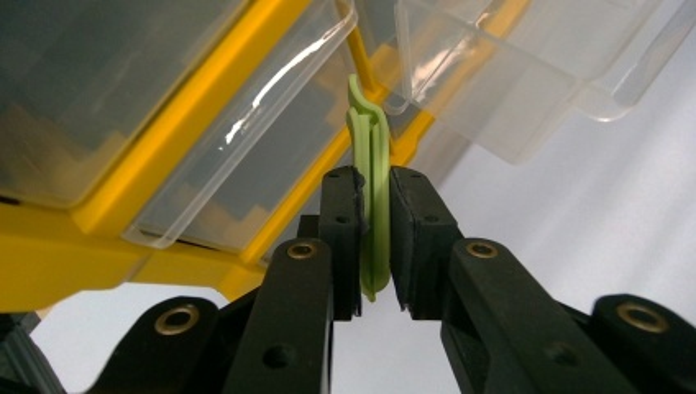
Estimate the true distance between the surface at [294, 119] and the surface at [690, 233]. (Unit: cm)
29 cm
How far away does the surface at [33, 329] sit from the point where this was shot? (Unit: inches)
14 in
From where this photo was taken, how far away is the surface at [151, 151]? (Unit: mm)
110 mm
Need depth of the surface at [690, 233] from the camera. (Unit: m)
0.25 m
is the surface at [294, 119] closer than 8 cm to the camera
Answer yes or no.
no
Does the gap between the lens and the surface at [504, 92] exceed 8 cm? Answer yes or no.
yes
